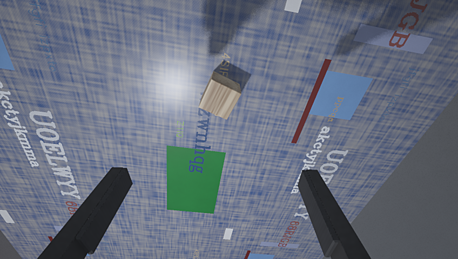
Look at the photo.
Operator: Looking at this frame, how far are the fingertips from the cube at (x=220, y=95)? Answer in a sentence.
Robot: The cube at (x=220, y=95) is located 94 mm from the end effector's fingertips.
Operator: To grab the spot at pixel (x=39, y=143), do I steer left or right? Answer in a sentence.
Robot: To line up with the spot at pixel (x=39, y=143), the gripper must shift left.
Operator: What's the distance to the spot at pixel (x=39, y=143) from the camera position? Answer in a sentence.
Robot: From where the picture was taken, the spot at pixel (x=39, y=143) is about 235 mm away.
Operator: What is the projected distance from the fingertips to the spot at pixel (x=431, y=14) along the approach direction? Answer in a sentence.
Robot: The along-axis distance from the fingertips to the spot at pixel (x=431, y=14) works out to 131 mm.
Operator: How long is a straight line from the fingertips to the spot at pixel (x=179, y=124)? Answer in a sentence.
Robot: From the end effector fingertips to the spot at pixel (x=179, y=124) it is 139 mm.
Operator: to reach the spot at pixel (x=431, y=14) do the jaws go right? Reply YES or NO.
Robot: YES
